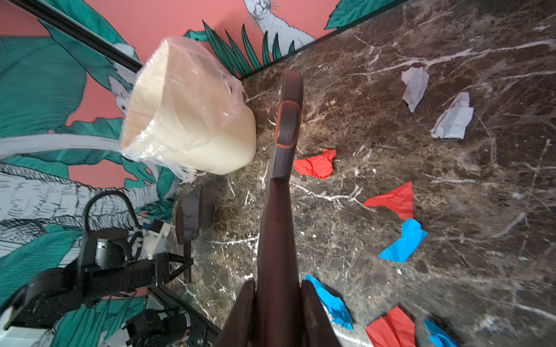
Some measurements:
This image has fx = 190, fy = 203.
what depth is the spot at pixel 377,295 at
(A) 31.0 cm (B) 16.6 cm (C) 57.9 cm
A
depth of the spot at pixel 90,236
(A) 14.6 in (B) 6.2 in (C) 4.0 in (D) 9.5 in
A
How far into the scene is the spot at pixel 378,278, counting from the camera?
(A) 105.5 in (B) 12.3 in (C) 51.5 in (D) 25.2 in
B
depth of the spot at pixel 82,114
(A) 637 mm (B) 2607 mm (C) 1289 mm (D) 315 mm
A
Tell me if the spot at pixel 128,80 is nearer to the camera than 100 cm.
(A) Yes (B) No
A
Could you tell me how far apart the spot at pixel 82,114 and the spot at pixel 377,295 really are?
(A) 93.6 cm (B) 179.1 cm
A
